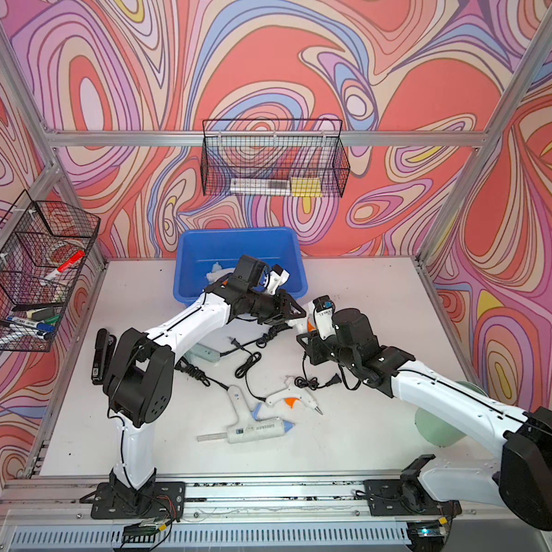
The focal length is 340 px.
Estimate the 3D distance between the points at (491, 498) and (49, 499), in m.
0.864
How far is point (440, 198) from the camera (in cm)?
108.3
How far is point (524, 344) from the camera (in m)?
0.805
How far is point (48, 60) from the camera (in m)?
0.788
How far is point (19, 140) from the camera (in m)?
0.832
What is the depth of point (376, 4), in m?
0.727
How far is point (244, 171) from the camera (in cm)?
103.0
